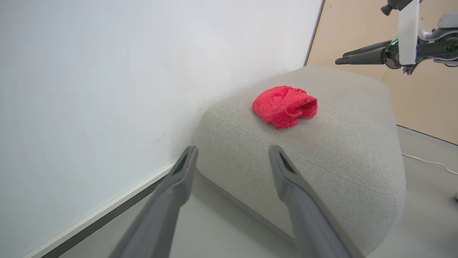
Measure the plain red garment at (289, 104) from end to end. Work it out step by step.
True span ≈ 13.5 cm
Endpoints: (258, 115), (312, 96)
Apparent span = √((312 − 258)² + (115 − 96)²) = 57 px
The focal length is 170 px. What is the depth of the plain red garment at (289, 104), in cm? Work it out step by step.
Distance = focal length × true span / apparent span = 170 × 13.5 / 57 = 40.3 cm
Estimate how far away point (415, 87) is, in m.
1.116
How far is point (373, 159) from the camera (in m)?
0.374
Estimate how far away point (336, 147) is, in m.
0.395
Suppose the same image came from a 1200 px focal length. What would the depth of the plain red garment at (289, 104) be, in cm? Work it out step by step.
Distance = focal length × true span / apparent span = 1200 × 13.5 / 57 = 284.2 cm
